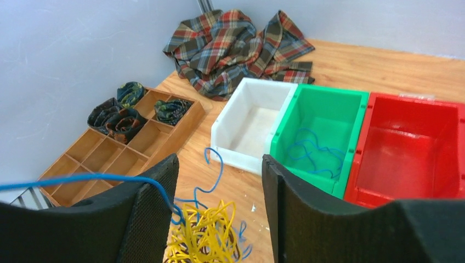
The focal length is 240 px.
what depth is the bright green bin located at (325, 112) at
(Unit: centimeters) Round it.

46 cm

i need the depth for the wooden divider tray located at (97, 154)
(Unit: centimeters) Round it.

56 cm

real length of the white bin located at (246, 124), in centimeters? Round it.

19 cm

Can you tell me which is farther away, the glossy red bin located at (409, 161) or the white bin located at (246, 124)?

the white bin

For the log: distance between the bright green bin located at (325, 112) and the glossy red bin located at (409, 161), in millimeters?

157 mm

